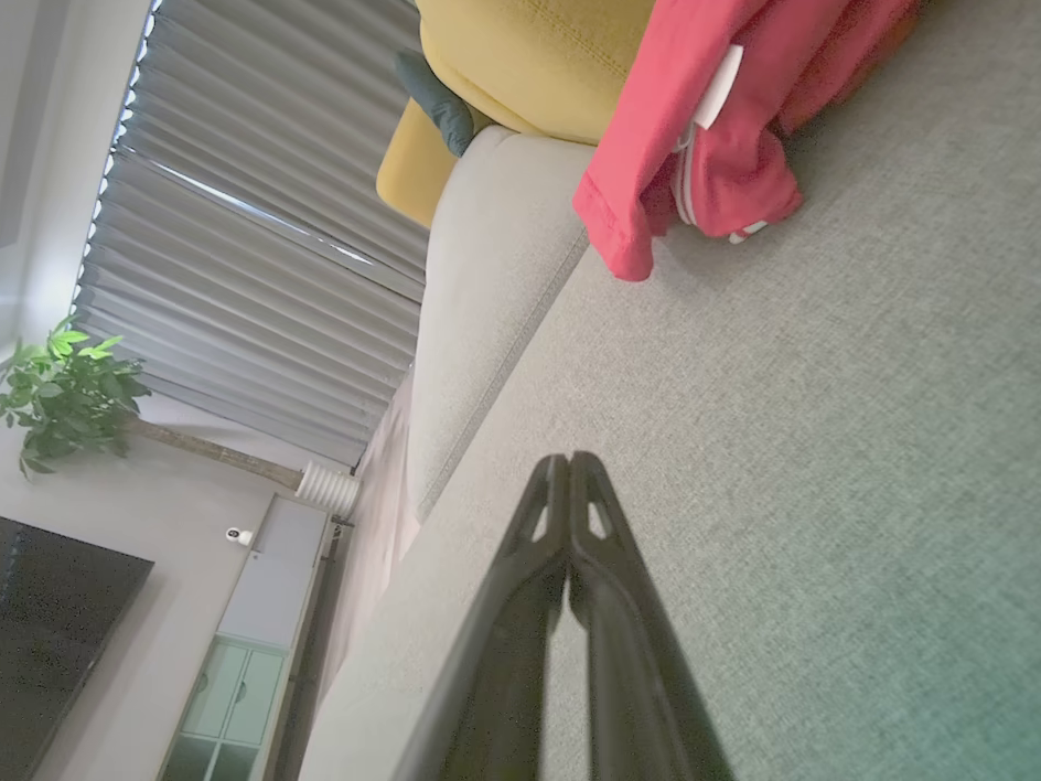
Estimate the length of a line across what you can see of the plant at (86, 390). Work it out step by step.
Real span ≈ 71.0 cm
Endpoints: (18, 427), (138, 363)
Span in the image = √((138 - 18)² + (427 - 363)²) = 136 px
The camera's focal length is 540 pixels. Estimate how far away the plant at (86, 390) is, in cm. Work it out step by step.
Depth = focal length · real span / span in the image = 540 · 71.0 / 136 = 281.9 cm
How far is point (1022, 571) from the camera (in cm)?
11.0
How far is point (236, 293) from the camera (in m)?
3.653
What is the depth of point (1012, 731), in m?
0.103
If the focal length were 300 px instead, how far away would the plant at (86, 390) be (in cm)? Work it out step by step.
Depth = focal length · real span / span in the image = 300 · 71.0 / 136 = 156.6 cm
